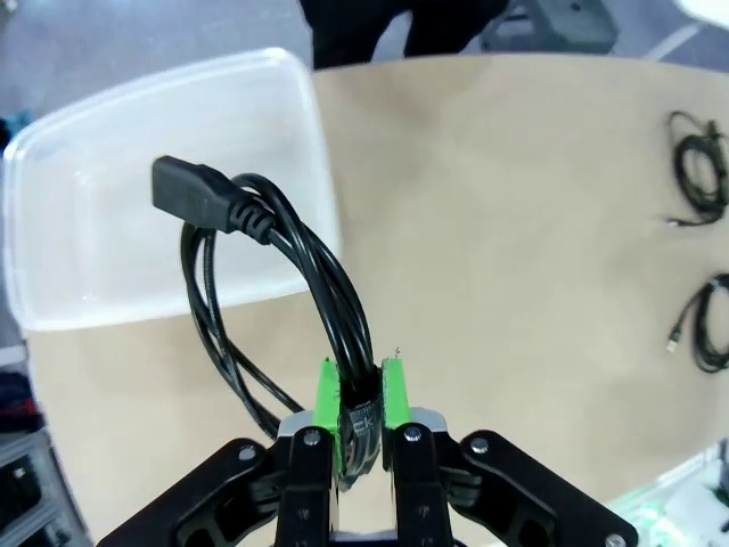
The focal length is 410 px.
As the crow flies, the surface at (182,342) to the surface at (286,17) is 139.4 cm.
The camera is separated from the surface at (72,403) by 41.2 cm.
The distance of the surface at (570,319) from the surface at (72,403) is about 61.5 cm.
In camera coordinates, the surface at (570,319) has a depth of 43.6 cm.
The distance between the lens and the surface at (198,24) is 131.2 cm.
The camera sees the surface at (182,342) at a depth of 41.9 cm.
